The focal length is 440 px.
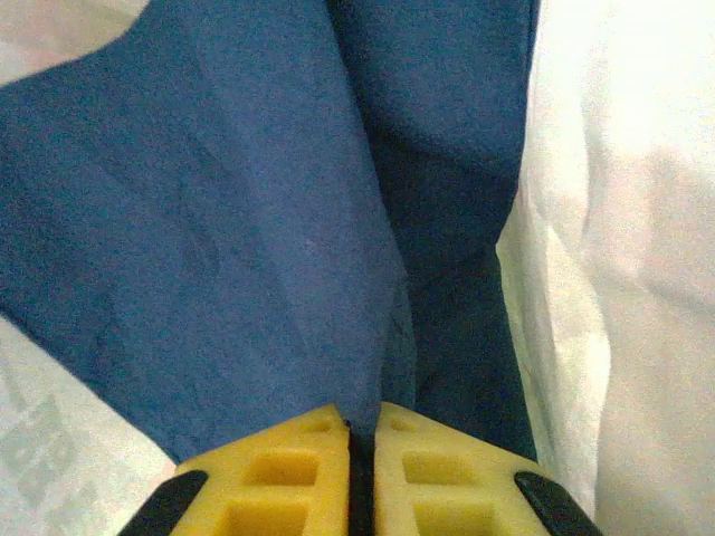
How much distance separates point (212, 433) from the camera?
126 millimetres

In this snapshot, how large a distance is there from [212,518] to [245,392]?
0.229ft

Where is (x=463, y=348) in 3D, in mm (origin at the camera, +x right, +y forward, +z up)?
(30, 122, -22)

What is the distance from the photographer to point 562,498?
0.058 meters

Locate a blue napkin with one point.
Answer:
(257, 223)

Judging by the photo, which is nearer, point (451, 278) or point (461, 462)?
point (461, 462)

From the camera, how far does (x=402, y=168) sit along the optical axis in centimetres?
11.8

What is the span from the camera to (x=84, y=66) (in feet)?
0.402

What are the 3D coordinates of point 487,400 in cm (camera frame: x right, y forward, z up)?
(3.7, 12.3, -3.7)

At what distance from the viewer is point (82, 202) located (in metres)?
0.123

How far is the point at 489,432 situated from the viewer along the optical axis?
0.123 meters

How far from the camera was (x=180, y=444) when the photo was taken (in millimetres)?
126

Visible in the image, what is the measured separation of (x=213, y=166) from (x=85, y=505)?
97 mm

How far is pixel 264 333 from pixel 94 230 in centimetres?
5.7

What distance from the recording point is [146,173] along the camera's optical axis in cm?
12.5

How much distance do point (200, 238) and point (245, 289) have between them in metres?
0.020

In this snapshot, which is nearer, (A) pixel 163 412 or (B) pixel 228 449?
(B) pixel 228 449
